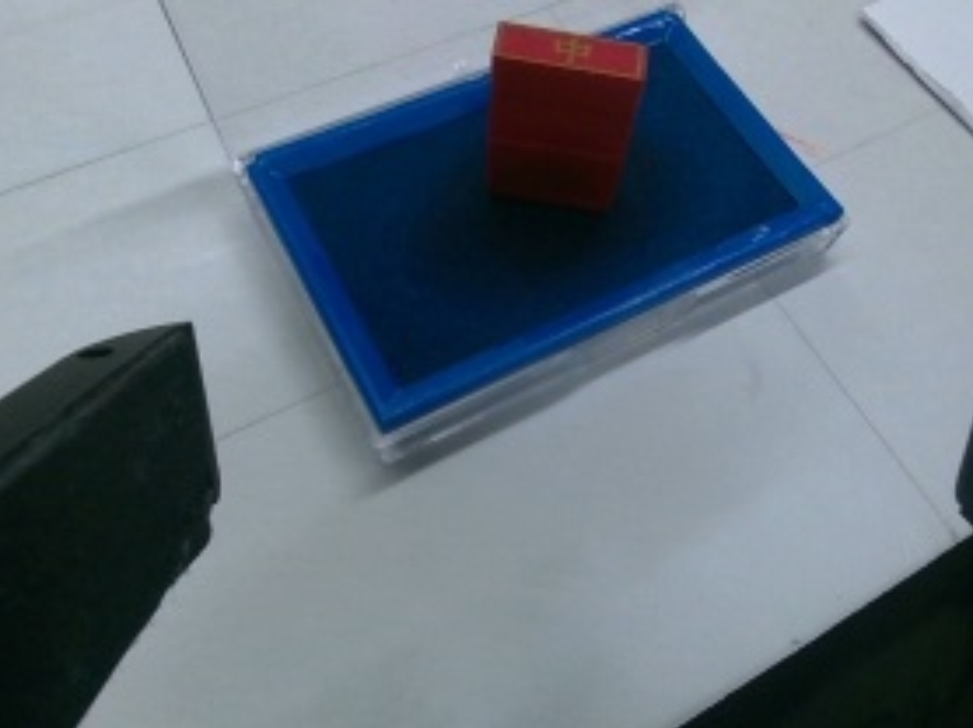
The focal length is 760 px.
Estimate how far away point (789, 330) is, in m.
0.201
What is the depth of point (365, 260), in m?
0.183
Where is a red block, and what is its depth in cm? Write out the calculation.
Location: (565, 110)
Edges: (493, 106), (631, 130)
Size in pixels = sqrt((631 - 493)**2 + (130 - 106)**2) = 140 px
Physical size ~ 3.1 cm
Distance from the camera = focal length * physical size / size in pixels = 760 * 3.1 / 140 = 16.8 cm
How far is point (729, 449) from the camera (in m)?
0.187
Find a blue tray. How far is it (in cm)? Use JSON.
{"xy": [372, 341], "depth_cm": 17.5}
